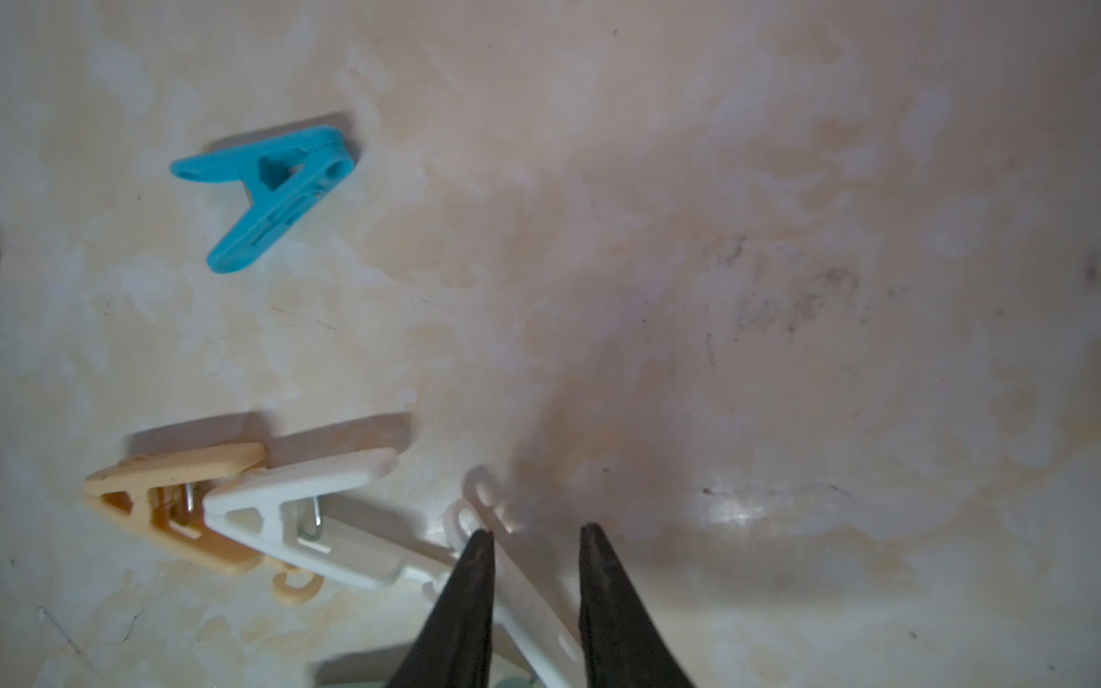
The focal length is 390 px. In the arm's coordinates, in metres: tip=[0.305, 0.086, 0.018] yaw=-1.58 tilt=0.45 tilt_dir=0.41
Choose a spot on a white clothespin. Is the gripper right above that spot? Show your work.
White clothespin: pixel (528, 601)
Going straight down, the gripper lands at: (551, 529)
Offset right in the image ≈ -0.005 m
Offset up in the image ≈ -0.015 m
Image right, in the arm's axes = (cos(yaw), sin(yaw)) = (cos(-1.58), sin(-1.58)) = (-0.009, -1.000)
Image up, in the arm's axes = (-sin(yaw), cos(yaw)) = (1.000, -0.009)
Move = offset right · image right + offset up · image up = -0.005 · (-0.009, -1.000) + (-0.015) · (1.000, -0.009) = (-0.015, 0.005) m
Target = tip + move = (0.305, 0.086) + (-0.015, 0.005) = (0.290, 0.091) m
Distance to move = √((-0.015)² + 0.005²) = 0.016 m
Lined up (within 0.02 m)? 0.016 < 0.02, so yes
